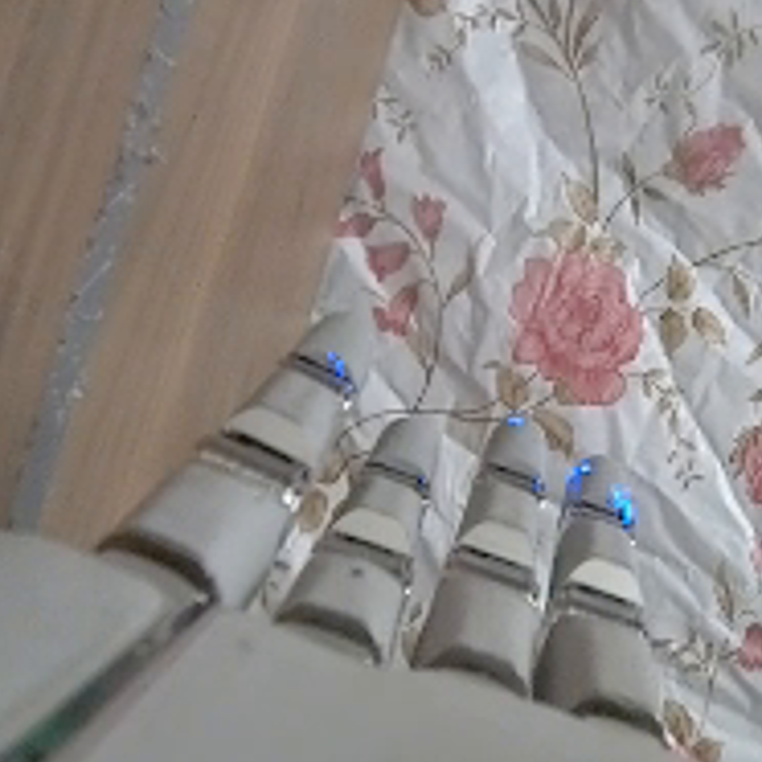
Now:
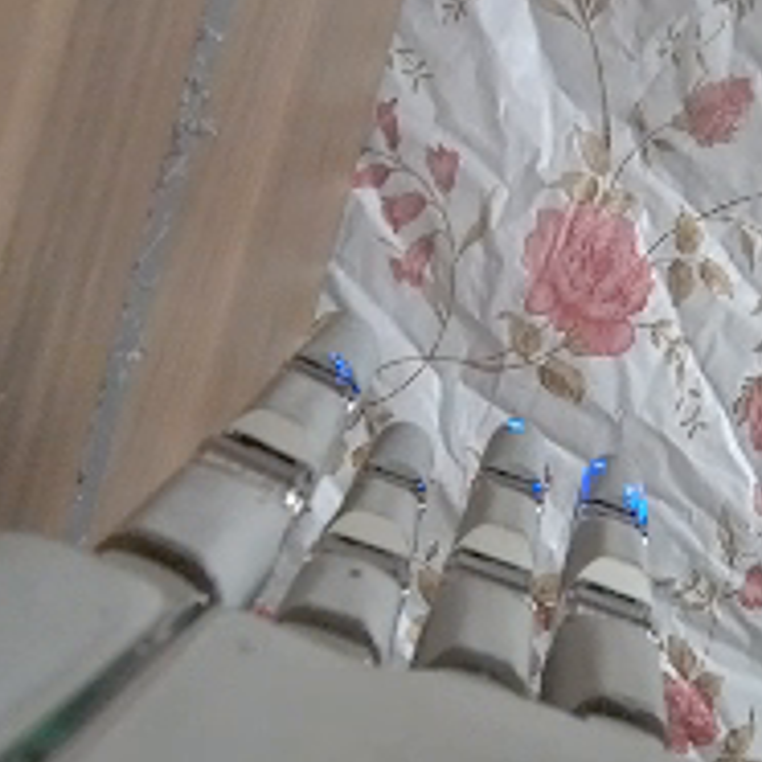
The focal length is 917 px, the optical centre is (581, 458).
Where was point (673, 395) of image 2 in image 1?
[666, 446]
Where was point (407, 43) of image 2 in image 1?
[392, 93]
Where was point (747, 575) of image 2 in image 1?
[746, 634]
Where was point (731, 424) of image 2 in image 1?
[727, 476]
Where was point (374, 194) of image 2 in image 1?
[358, 244]
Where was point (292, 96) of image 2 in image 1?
[263, 135]
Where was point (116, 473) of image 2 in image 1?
[57, 521]
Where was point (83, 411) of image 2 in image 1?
[12, 452]
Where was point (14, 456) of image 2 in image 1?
out of view
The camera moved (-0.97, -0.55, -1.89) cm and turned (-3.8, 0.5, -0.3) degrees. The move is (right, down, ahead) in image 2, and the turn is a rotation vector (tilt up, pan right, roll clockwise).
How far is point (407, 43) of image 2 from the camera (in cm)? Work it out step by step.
In image 1: (392, 93)
Lens distortion: small, but non-square pixels can throw off triangulation
Estimated depth ≈ 50.9 cm
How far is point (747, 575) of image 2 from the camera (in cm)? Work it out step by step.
In image 1: (746, 634)
Lens distortion: small, but non-square pixels can throw off triangulation
Estimated depth ≈ 54.9 cm
